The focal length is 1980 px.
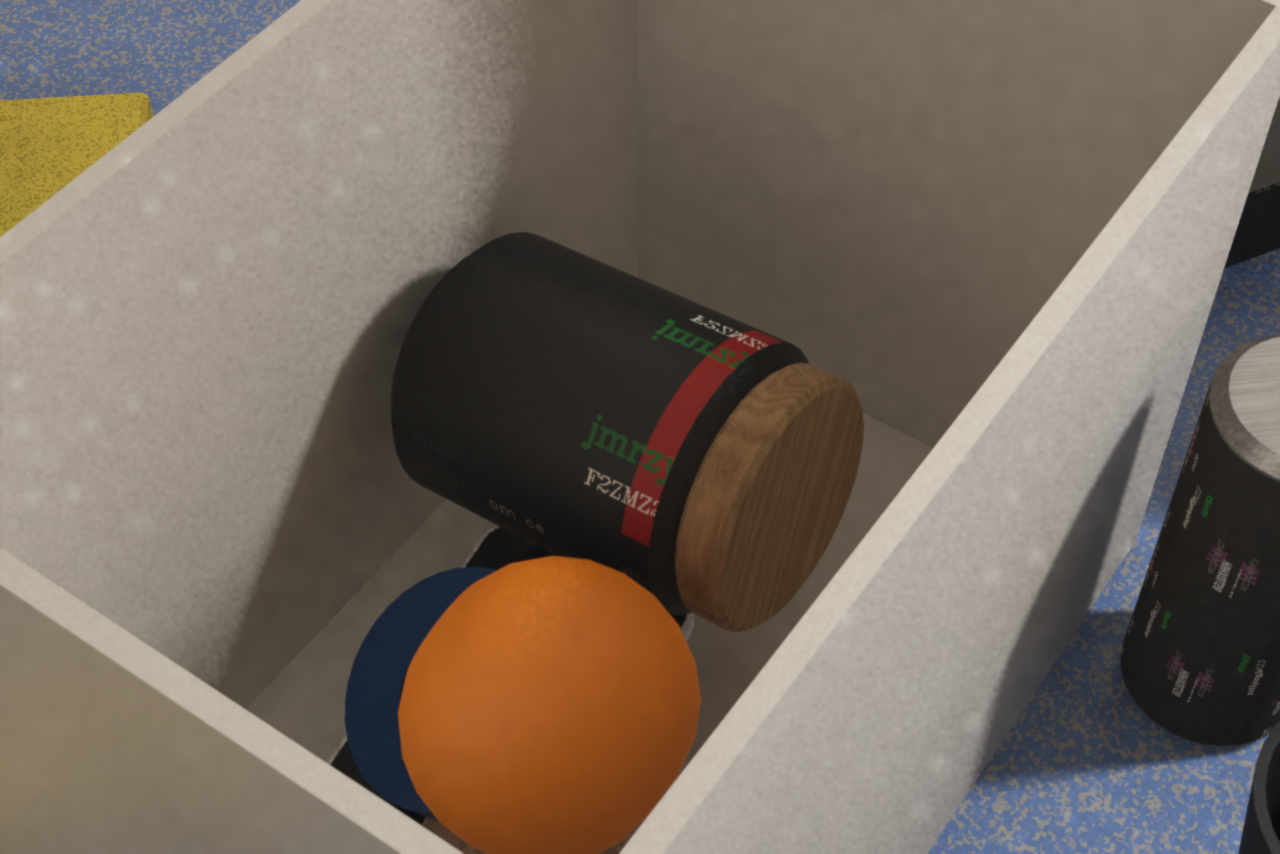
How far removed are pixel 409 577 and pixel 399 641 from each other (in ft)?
0.288

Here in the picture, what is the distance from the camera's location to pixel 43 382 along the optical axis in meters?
0.451

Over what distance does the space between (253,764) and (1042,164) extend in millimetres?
303

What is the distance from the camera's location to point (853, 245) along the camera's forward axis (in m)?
0.623

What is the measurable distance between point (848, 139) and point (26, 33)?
389 mm

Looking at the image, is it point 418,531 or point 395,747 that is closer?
point 395,747

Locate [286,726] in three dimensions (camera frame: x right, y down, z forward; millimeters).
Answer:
(-107, 91, 599)

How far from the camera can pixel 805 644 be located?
360 mm

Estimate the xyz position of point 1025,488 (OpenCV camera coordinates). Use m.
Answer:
(0.088, 0.014, 0.453)

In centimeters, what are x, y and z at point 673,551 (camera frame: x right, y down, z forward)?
(0.9, 3.3, 51.8)

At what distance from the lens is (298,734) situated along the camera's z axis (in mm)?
597

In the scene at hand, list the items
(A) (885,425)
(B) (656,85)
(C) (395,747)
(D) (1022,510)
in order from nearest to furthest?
(D) (1022,510), (C) (395,747), (B) (656,85), (A) (885,425)

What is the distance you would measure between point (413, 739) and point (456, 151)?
7.09 inches

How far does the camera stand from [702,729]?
1.962 feet

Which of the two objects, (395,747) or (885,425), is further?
(885,425)

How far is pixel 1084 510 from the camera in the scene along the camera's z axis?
0.535 metres

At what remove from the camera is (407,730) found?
1.514 feet

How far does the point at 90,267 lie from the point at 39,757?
4.32 inches

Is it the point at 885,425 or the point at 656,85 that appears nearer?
the point at 656,85

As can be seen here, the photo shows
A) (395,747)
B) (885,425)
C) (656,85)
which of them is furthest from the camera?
(885,425)

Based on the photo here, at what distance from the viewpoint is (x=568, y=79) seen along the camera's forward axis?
595 mm

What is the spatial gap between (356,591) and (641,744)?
0.202m

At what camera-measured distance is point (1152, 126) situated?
522 millimetres
